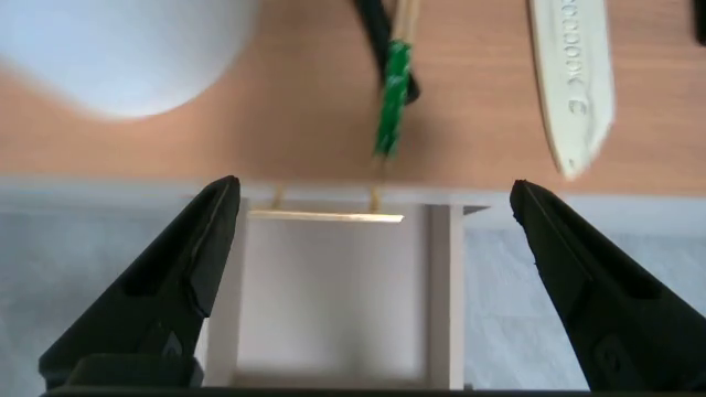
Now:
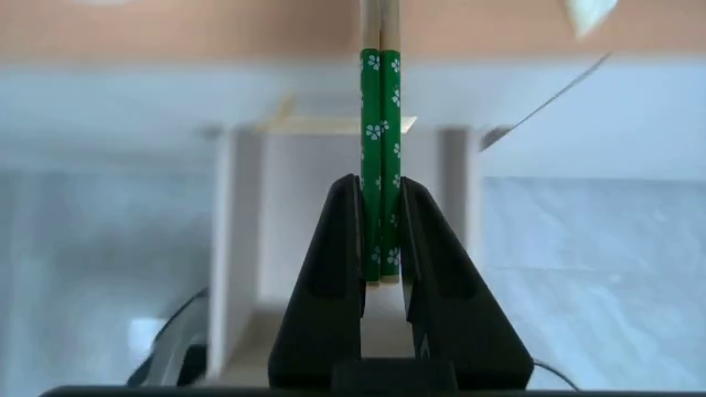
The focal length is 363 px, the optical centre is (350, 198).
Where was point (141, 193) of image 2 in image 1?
[114, 237]
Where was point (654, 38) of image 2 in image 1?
[629, 181]
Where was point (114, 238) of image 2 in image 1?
[81, 284]
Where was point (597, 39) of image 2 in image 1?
[580, 180]
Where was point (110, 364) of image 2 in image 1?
out of view
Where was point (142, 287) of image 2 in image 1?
hidden
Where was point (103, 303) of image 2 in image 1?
hidden
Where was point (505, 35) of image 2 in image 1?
[498, 174]
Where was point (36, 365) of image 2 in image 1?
out of view
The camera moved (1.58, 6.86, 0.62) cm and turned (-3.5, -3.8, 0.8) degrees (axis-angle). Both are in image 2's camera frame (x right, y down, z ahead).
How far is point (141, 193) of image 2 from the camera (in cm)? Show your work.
Match in image 1: (114, 237)
Lens distortion: small
Corrected for the turn = (114, 237) rotated by (3.5, 3.8, -0.8) degrees = (148, 217)
Parallax in y = 217 − 193 = 24 px
Pixels from centre = 217 − 198 = 19 px
Depth = (focal length × move down − pixels from centre × move ahead) ÷ parallax = (363 × 6.86 − 19 × 0.62) ÷ 24 = (2490.18 − 11.78) ÷ 24 = 2478.4 ÷ 24 = 103.3 cm
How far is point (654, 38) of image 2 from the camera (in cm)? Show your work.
Match in image 1: (629, 181)
Lens distortion: small
Corrected for the turn = (629, 181) rotated by (3.5, 3.8, -0.8) degrees = (671, 153)
Parallax in y = 153 − 38 = 115 px
Pixels from centre = 153 − 198 = -45 px
Depth = (focal length × move down − pixels from centre × move ahead) ÷ parallax = (363 × 6.86 − (-45) × 0.62) ÷ 115 = (2490.18 − (-27.9)) ÷ 115 = 2518.08 ÷ 115 = 21.9 cm
